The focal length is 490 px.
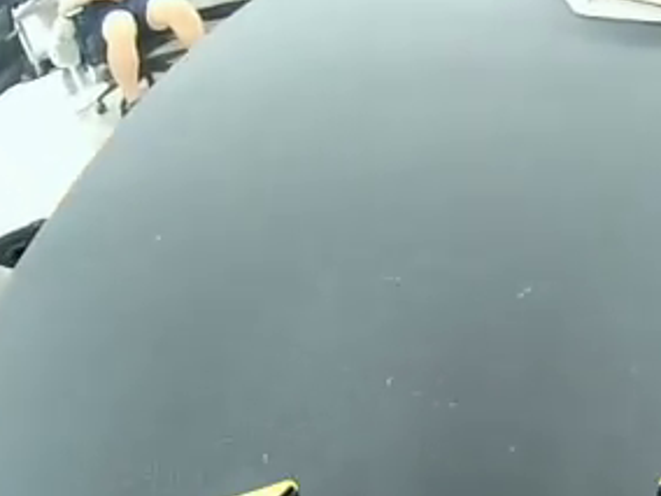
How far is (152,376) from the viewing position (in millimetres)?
233

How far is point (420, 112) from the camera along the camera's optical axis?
1.153 feet

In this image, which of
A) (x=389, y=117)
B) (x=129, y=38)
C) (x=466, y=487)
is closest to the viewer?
(x=466, y=487)

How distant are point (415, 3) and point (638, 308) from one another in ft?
1.597

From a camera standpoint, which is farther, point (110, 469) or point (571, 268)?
point (571, 268)

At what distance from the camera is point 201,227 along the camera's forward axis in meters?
0.306

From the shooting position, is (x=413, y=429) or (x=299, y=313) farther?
(x=299, y=313)

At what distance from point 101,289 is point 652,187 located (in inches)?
13.73

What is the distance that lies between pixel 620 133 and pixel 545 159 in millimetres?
71

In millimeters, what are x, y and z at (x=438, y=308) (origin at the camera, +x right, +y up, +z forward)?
(50, -28, 224)

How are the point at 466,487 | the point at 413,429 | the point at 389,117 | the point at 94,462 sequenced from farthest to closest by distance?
the point at 389,117 → the point at 94,462 → the point at 413,429 → the point at 466,487

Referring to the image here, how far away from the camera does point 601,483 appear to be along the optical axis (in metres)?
0.149

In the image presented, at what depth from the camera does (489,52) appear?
1.361 feet

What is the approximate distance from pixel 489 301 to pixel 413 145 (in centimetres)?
13.9

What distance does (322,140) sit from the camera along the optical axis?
1.136 feet

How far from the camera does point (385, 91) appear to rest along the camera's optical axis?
1.262 ft

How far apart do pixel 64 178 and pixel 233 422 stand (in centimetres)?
232.2

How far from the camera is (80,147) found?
2.291m

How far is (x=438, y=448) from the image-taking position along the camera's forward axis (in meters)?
0.177

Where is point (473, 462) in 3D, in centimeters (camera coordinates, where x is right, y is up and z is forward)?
(5.2, -8.2, 16.9)

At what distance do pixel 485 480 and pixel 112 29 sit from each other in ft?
7.879

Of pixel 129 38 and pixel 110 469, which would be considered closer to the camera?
pixel 110 469

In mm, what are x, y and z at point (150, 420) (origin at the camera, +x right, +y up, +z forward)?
(-90, -76, 215)
